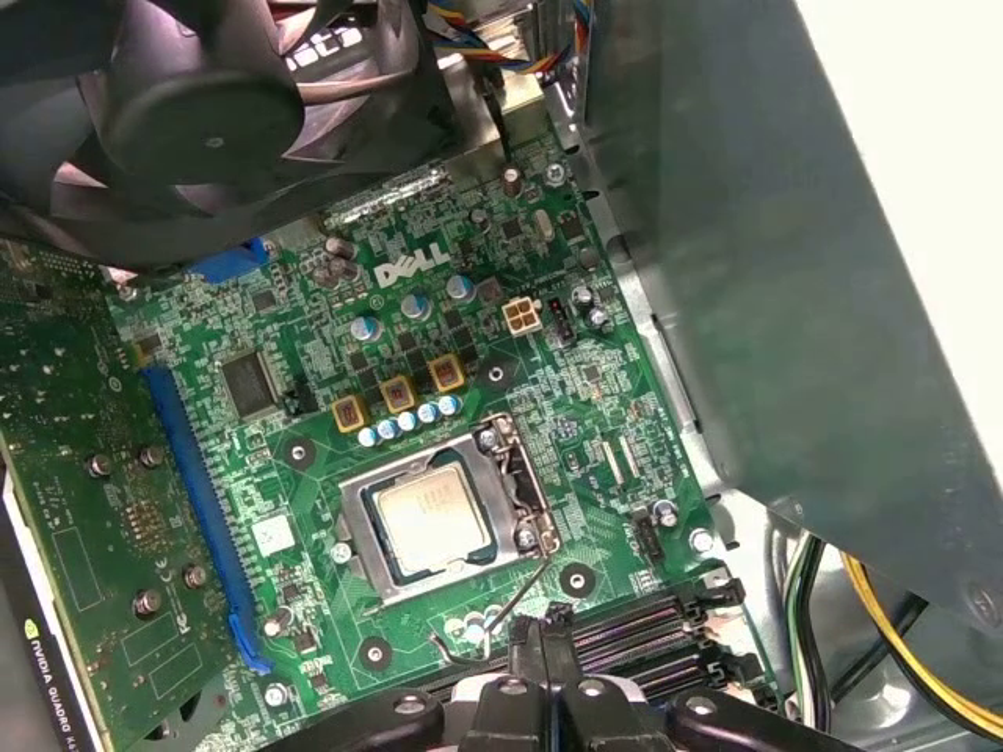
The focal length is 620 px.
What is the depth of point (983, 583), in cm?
7.6
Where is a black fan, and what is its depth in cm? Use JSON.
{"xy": [168, 133], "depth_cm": 11.3}
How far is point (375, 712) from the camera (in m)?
0.096
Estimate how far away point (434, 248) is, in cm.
21.4
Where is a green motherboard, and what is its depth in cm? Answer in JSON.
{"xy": [427, 415], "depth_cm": 20.6}
